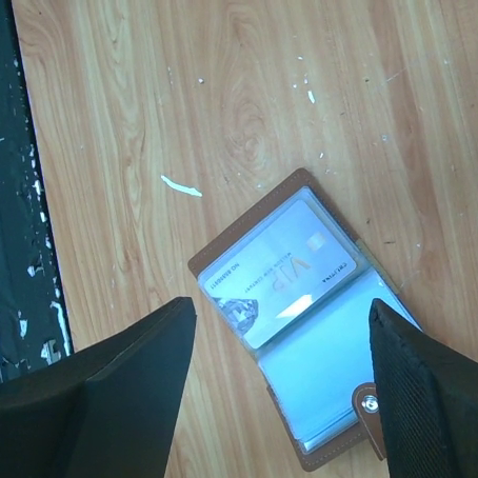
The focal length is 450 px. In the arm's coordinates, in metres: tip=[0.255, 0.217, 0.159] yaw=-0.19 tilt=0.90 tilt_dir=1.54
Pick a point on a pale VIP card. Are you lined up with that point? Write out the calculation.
Pale VIP card: pixel (294, 262)
Spot straight below the gripper: (328, 286)
Offset right in the image ≈ -0.021 m
Offset up in the image ≈ 0.014 m
Image right, in the arm's axes = (cos(yaw), sin(yaw)) = (cos(-0.19), sin(-0.19)) = (0.982, -0.189)
Image up, in the arm's axes = (-sin(yaw), cos(yaw)) = (0.189, 0.982)
Move = offset right × image right + offset up × image up = -0.021 × (0.982, -0.189) + 0.014 × (0.189, 0.982) = (-0.018, 0.018) m
Target = tip + move = (0.255, 0.217) + (-0.018, 0.018) = (0.237, 0.235) m
Distance to move = √((-0.018)² + 0.018²) = 0.025 m
Lined up (within 0.02 m)? 0.025 ≥ 0.02, so no
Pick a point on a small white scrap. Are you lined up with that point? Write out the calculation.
Small white scrap: pixel (176, 186)
Spot straight below the gripper: (328, 286)
Offset right in the image ≈ -0.107 m
Offset up in the image ≈ 0.066 m
Image right, in the arm's axes = (cos(yaw), sin(yaw)) = (cos(-0.19), sin(-0.19)) = (0.982, -0.189)
Image up, in the arm's axes = (-sin(yaw), cos(yaw)) = (0.189, 0.982)
Move = offset right × image right + offset up × image up = -0.107 × (0.982, -0.189) + 0.066 × (0.189, 0.982) = (-0.093, 0.085) m
Target = tip + move = (0.255, 0.217) + (-0.093, 0.085) = (0.162, 0.302) m
Distance to move = √((-0.093)² + 0.085²) = 0.126 m
Lined up (within 0.02 m)? 0.126 ≥ 0.02, so no
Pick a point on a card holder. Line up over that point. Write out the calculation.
Card holder: pixel (214, 267)
Spot straight below the gripper: (328, 286)
Offset right in the image ≈ -0.074 m
Offset up in the image ≈ 0.010 m
Image right, in the arm's axes = (cos(yaw), sin(yaw)) = (cos(-0.19), sin(-0.19)) = (0.982, -0.189)
Image up, in the arm's axes = (-sin(yaw), cos(yaw)) = (0.189, 0.982)
Move = offset right × image right + offset up × image up = -0.074 × (0.982, -0.189) + 0.010 × (0.189, 0.982) = (-0.071, 0.024) m
Target = tip + move = (0.255, 0.217) + (-0.071, 0.024) = (0.184, 0.241) m
Distance to move = √((-0.071)² + 0.024²) = 0.075 m
Lined up to begin with (within 0.02 m)? 0.075 ≥ 0.02, so no
